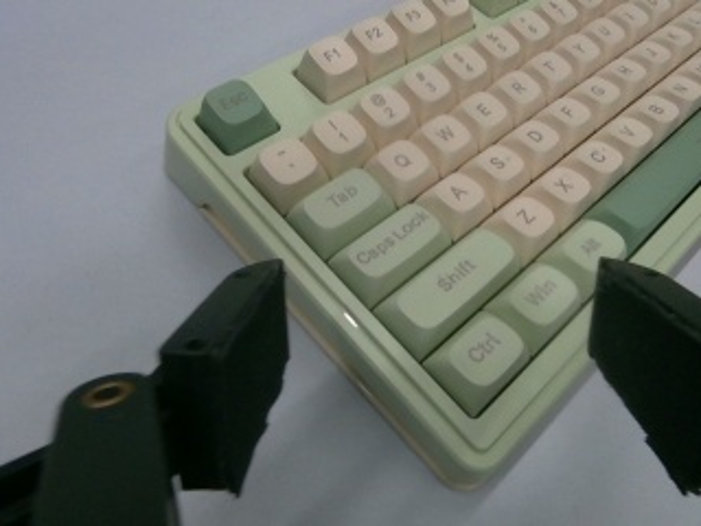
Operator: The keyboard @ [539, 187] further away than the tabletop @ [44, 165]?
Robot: no
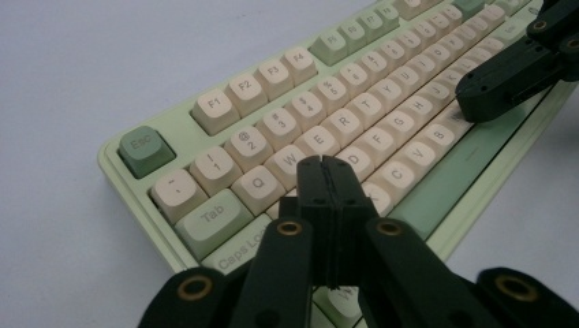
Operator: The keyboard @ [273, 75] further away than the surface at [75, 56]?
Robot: no
